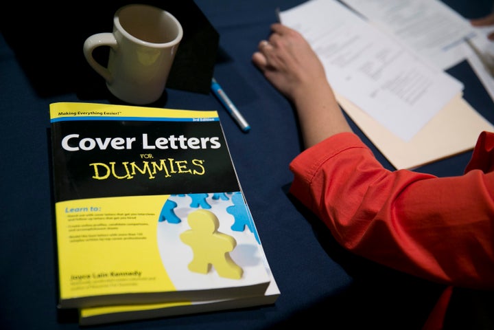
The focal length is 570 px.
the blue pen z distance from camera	69.0 centimetres.
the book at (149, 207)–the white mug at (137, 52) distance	16.0 centimetres.
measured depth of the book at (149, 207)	53.4 centimetres.
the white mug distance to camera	57.4 centimetres.
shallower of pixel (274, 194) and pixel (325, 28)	Pixel (274, 194).
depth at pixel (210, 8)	81.3 centimetres.
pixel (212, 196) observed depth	56.7 centimetres.
